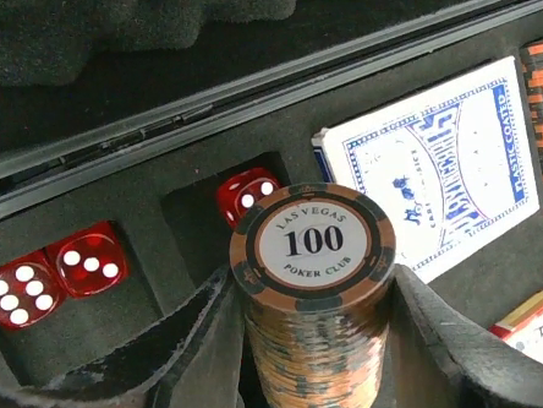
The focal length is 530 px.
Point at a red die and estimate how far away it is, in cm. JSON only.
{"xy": [239, 190], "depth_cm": 16.7}
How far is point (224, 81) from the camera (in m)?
0.147
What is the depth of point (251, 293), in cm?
12.0
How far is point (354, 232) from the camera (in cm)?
13.1
